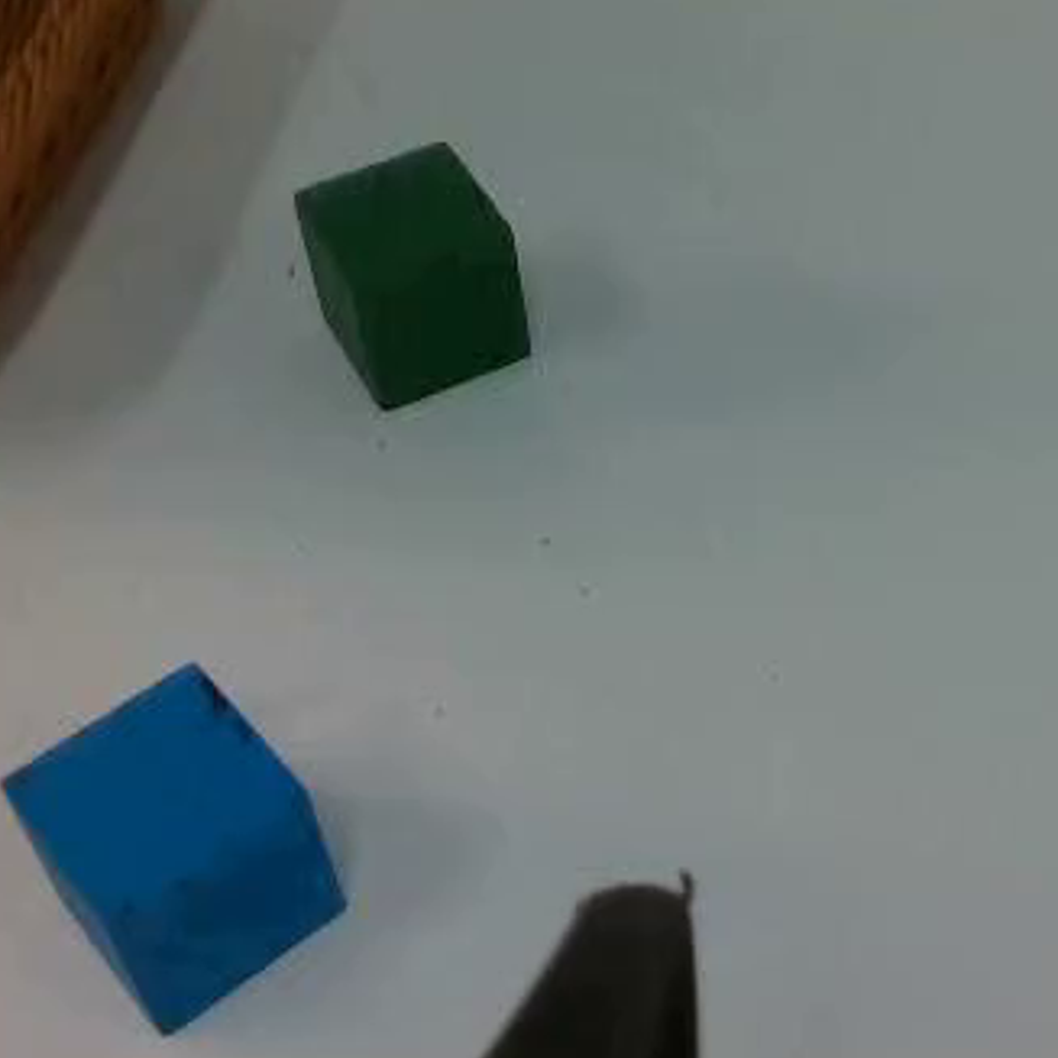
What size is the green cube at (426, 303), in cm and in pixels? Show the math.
Actual size ≈ 6.7 cm
Edges: (380, 162), (453, 383)
Apparent size = √((453 - 380)² + (383 - 162)²) = 233 px
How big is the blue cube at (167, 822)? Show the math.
Actual size ≈ 6.7 cm
Edges: (95, 722), (269, 963)
Apparent size = √((269 - 95)² + (963 - 722)²) = 297 px
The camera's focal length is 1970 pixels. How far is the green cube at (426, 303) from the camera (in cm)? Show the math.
Distance = focal length × actual size / apparent size = 1970 × 6.7 / 233 = 56.6 cm
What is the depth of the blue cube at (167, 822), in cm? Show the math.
Distance = focal length × actual size / apparent size = 1970 × 6.7 / 297 = 44.4 cm
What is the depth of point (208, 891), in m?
0.423
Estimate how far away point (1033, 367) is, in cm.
58.5
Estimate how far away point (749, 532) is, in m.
0.543
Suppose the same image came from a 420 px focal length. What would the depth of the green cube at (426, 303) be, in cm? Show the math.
Distance = focal length × actual size / apparent size = 420 × 6.7 / 233 = 12.1 cm
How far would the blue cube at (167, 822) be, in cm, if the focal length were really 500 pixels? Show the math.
Distance = focal length × actual size / apparent size = 500 × 6.7 / 297 = 11.3 cm
